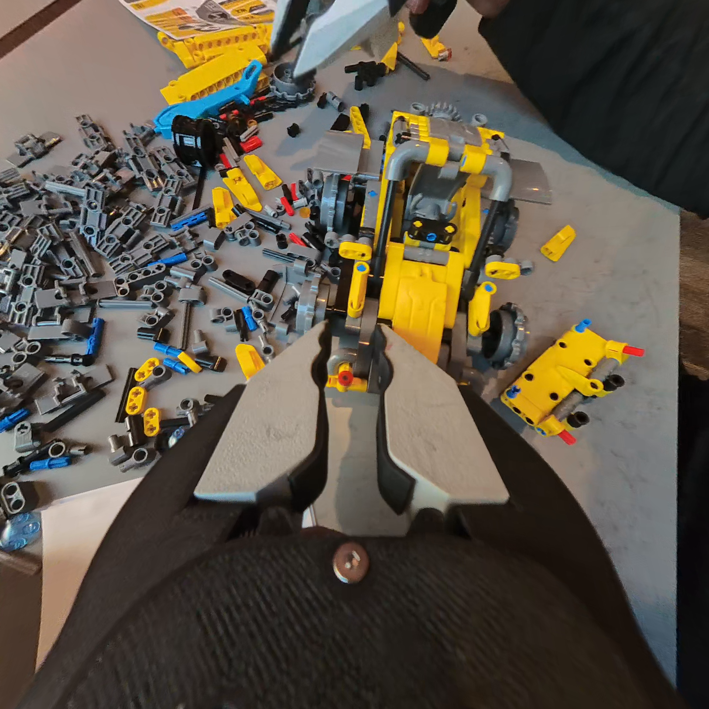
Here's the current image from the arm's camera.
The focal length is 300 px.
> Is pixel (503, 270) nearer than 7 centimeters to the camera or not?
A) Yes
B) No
B) No
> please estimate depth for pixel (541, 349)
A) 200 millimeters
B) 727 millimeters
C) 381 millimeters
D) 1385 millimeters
A) 200 millimeters
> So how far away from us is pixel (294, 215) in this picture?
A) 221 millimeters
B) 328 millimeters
A) 221 millimeters
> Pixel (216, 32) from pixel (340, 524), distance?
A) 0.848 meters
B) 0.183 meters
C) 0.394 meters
C) 0.394 meters
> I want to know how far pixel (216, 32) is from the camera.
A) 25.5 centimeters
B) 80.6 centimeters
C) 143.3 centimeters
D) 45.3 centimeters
A) 25.5 centimeters
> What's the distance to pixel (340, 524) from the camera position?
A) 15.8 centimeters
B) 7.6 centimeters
A) 15.8 centimeters
